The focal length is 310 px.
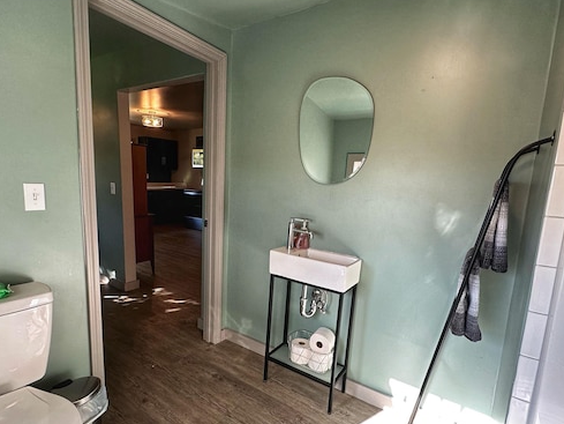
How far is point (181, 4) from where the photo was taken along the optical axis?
1.82 metres

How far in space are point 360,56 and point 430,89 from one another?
1.40 ft

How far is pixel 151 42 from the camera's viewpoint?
2.57m

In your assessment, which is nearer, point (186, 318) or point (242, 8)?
point (242, 8)

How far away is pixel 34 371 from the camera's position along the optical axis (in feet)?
3.91

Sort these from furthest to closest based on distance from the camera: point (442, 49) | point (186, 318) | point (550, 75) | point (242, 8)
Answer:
point (186, 318) > point (242, 8) > point (442, 49) > point (550, 75)

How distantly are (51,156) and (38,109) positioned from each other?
0.20 m

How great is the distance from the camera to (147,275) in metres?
3.80

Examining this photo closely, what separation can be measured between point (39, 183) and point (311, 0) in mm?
1659

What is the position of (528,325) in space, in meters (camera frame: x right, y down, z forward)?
(0.76, 0.35, 0.93)

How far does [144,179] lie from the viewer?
3.63 m

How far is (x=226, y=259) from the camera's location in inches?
93.2

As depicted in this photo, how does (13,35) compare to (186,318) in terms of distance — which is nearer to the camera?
(13,35)

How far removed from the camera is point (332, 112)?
5.95ft

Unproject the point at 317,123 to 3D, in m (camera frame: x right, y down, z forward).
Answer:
(0.22, -0.53, 1.89)

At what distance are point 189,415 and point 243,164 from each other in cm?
158

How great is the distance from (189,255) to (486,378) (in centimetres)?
412

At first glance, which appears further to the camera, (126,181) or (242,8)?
(126,181)

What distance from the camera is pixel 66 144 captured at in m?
1.41

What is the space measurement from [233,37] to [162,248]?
3805 mm

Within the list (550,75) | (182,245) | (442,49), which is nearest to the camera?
(550,75)

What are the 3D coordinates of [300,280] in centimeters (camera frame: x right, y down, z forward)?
(10, 39, 173)

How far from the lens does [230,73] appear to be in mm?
2223
